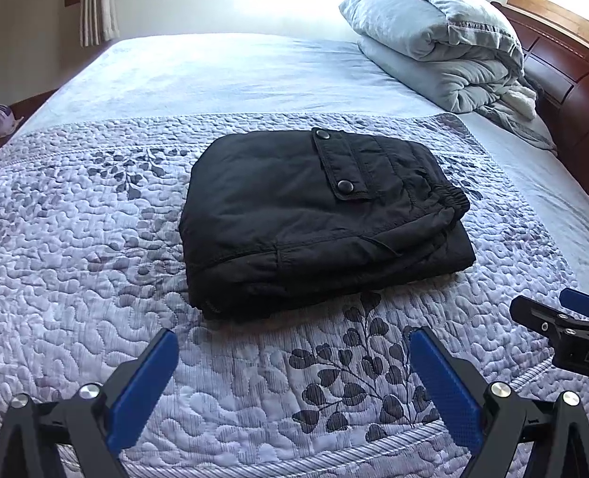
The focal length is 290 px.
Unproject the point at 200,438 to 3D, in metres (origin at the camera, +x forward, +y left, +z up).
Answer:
(0.196, 0.081, -0.170)

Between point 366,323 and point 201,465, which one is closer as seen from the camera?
point 201,465

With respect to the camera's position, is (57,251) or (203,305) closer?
(203,305)

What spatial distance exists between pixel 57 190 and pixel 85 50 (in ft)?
5.34

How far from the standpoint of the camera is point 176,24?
1334mm

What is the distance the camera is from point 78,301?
0.25 m

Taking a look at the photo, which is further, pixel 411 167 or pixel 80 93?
pixel 80 93

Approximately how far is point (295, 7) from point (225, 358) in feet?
6.43

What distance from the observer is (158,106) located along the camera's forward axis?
602 mm

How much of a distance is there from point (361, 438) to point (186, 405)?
6.34 inches

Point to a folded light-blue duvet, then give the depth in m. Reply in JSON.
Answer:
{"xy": [441, 39], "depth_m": 0.692}

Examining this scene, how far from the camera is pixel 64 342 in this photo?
0.22 m

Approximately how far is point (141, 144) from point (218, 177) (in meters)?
0.29

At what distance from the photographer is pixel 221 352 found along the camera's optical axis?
0.25 metres

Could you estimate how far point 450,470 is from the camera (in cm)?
19.2

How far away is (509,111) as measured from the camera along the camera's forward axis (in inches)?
31.61

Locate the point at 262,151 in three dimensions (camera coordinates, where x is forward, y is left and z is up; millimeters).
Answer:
(332, 37, 103)

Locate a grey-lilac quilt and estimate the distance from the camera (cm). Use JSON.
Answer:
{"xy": [59, 233], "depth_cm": 30.8}

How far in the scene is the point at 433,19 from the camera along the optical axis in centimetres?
67.3
